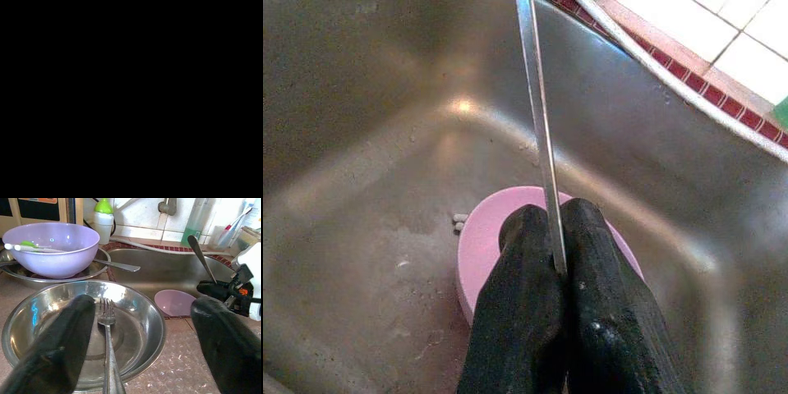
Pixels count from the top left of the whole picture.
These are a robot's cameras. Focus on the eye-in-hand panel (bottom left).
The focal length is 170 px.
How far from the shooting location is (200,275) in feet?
1.944

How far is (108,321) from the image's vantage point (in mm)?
222

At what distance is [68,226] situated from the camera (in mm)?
323

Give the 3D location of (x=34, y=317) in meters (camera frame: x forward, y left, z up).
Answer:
(0.190, 0.111, -0.024)

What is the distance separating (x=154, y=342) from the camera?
181 mm

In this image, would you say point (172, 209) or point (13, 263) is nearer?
point (13, 263)

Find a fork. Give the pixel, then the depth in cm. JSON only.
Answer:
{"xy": [106, 333], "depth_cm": 20.1}

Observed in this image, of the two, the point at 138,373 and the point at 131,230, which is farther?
the point at 131,230

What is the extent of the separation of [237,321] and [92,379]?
0.142 meters

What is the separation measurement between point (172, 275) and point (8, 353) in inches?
20.94

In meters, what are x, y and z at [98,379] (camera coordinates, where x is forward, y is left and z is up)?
(0.161, 0.031, -0.081)

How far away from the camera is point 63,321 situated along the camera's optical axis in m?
0.069

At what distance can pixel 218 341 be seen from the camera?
0.237 feet

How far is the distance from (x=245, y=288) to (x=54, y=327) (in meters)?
0.259

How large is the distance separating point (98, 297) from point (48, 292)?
0.068 m

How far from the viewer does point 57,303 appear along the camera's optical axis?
221 mm

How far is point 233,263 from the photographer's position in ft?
0.766

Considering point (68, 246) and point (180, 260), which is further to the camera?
point (180, 260)
